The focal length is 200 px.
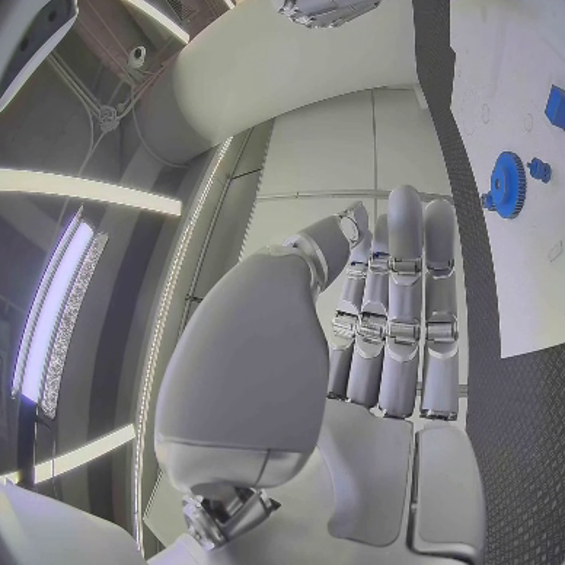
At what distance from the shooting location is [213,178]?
5.431ft

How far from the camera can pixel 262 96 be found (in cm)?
115.4

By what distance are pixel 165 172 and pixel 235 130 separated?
0.824 meters

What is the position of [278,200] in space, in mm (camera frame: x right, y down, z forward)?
(-30, -436, 1275)

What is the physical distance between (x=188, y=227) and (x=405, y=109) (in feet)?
5.857

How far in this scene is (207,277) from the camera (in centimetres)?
152.6

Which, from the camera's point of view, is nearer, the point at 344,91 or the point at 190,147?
the point at 344,91

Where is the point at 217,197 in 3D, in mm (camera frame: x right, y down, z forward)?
(-603, -620, 1724)

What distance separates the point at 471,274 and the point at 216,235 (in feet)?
5.445

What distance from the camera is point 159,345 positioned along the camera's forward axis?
127.3cm

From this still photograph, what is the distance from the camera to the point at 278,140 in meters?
1.465

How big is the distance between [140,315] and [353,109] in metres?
2.075

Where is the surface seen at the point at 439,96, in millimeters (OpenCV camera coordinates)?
(346, -351, 286)

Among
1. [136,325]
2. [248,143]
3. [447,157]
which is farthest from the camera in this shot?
[248,143]

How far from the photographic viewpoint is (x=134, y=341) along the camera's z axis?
130.4 centimetres

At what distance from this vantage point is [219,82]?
1.077 meters

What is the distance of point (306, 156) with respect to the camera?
4.218ft

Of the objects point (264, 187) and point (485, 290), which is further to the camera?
point (264, 187)

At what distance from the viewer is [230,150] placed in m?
1.802

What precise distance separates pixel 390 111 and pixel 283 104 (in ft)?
2.583

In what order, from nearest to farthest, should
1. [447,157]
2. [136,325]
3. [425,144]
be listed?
[447,157]
[425,144]
[136,325]

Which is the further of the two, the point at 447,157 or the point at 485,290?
the point at 447,157

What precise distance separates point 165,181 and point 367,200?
5.910 ft
